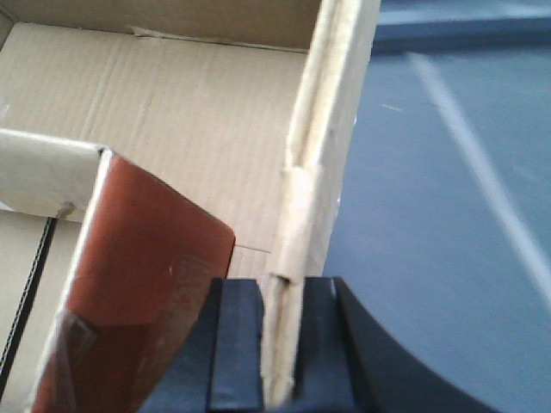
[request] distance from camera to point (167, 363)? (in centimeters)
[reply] Around 18.9 cm.
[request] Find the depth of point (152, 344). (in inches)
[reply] 6.8 in from the camera.
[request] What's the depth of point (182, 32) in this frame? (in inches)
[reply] Close to 12.9 in.
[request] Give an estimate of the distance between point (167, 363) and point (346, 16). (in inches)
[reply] That's roughly 6.3 in.
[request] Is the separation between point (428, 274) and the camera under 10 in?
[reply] No.
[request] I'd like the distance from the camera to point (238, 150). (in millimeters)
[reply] The camera is 305 mm from point (238, 150).
